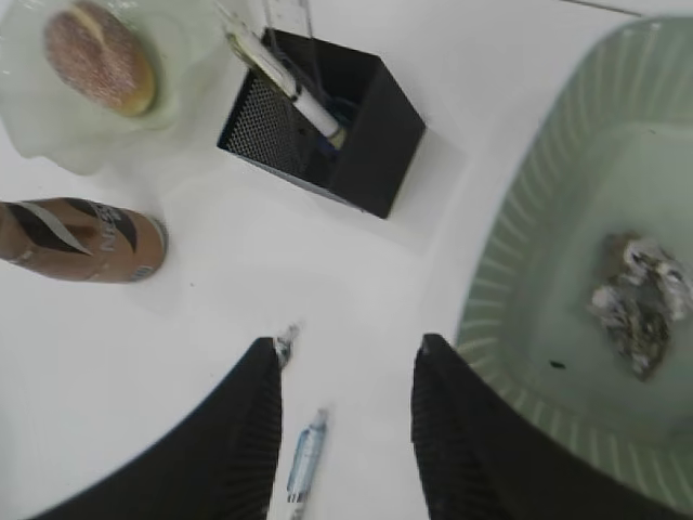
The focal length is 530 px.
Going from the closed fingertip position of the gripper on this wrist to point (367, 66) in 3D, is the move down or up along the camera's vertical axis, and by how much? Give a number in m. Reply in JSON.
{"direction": "up", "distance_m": 0.115}

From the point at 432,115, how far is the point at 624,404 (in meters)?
0.210

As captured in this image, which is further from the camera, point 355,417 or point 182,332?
point 182,332

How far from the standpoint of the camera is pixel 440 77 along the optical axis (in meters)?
0.362

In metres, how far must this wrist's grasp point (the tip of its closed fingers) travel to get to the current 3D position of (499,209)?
0.152

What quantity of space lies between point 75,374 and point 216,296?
0.485 ft

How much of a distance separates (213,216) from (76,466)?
0.760 ft

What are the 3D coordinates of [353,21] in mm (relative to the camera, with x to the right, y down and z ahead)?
(3, -161, 393)

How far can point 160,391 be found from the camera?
41.0 centimetres

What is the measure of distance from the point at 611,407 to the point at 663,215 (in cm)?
11.2

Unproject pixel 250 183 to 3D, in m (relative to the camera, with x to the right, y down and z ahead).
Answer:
(-0.075, -0.043, 0.404)

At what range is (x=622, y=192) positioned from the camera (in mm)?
311

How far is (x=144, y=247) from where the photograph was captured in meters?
0.394

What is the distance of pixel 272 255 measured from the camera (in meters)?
0.390

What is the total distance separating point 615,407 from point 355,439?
0.158 meters

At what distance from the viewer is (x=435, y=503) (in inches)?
3.92

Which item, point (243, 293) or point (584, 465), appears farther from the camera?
point (243, 293)

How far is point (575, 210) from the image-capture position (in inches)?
12.50

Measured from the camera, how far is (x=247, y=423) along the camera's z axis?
86 millimetres

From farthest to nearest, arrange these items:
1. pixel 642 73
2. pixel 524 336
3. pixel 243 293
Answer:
pixel 243 293, pixel 524 336, pixel 642 73

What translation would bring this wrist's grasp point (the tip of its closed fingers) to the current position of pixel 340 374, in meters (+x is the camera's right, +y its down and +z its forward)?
(-0.005, 0.066, 0.240)

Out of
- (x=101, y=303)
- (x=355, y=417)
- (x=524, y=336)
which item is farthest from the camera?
(x=101, y=303)

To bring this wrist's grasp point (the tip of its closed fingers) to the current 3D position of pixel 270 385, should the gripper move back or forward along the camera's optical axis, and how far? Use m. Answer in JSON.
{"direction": "back", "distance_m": 0.019}

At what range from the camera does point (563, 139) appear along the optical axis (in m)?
0.284

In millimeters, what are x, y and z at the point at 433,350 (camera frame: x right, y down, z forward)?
(17, 22, 108)

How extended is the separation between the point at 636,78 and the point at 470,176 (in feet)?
0.349

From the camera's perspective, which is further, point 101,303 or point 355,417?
point 101,303
